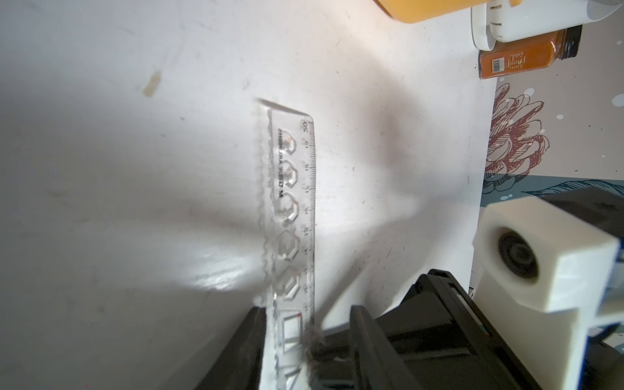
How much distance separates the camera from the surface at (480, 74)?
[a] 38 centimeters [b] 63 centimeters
a

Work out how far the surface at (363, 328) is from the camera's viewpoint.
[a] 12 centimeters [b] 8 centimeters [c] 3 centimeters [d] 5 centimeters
b

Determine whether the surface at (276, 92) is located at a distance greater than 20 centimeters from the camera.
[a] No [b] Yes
a

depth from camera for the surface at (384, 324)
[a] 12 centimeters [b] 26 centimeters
a

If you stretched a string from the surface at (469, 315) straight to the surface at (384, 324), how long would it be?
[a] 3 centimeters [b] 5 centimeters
b

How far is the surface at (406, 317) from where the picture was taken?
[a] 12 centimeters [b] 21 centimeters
a

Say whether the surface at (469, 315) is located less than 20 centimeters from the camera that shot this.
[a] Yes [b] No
a

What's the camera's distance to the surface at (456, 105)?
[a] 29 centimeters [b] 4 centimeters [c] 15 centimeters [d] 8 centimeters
a

